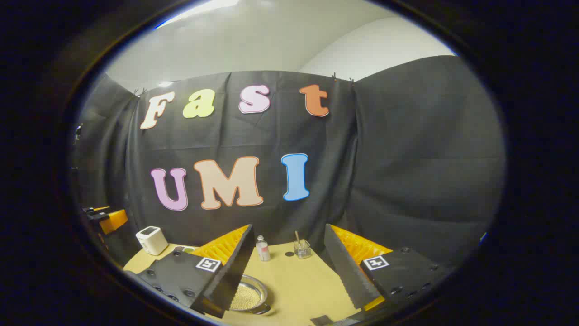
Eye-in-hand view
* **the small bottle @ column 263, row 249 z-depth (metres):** 0.71
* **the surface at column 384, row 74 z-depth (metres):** 0.68
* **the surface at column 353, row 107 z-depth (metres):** 1.06
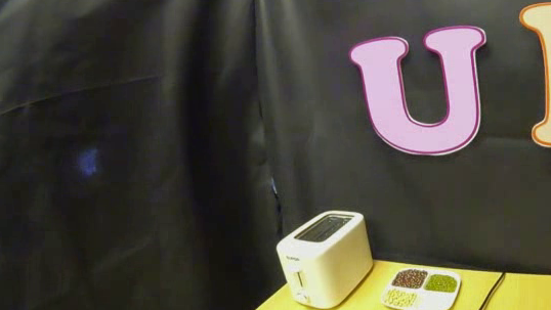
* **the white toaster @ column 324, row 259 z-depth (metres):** 0.60
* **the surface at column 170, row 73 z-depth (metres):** 0.76
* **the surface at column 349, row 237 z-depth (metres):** 0.67
